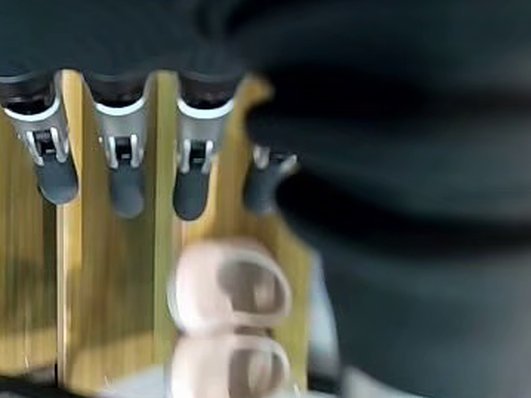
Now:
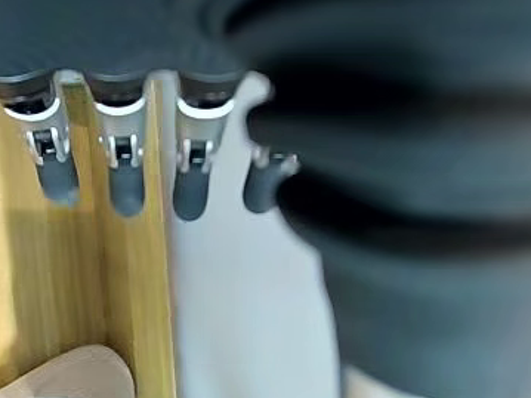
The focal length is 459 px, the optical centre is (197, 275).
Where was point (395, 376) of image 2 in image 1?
on the gripper
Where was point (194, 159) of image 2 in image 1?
on the gripper
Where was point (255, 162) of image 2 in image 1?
on the gripper
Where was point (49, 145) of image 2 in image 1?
on the gripper
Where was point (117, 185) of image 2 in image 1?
on the gripper
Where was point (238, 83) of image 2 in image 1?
on the gripper
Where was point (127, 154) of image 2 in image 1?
on the gripper
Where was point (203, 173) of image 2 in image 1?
on the gripper
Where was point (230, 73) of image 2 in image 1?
on the gripper
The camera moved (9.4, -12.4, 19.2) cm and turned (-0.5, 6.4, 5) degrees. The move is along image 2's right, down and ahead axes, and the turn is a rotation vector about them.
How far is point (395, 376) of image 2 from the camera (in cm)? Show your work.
In image 1: it moves with the camera, so can't triangulate
Depth by eye ≈ 6.7 cm
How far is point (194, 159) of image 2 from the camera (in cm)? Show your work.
In image 1: it moves with the camera, so can't triangulate
Depth by eye ≈ 15.4 cm
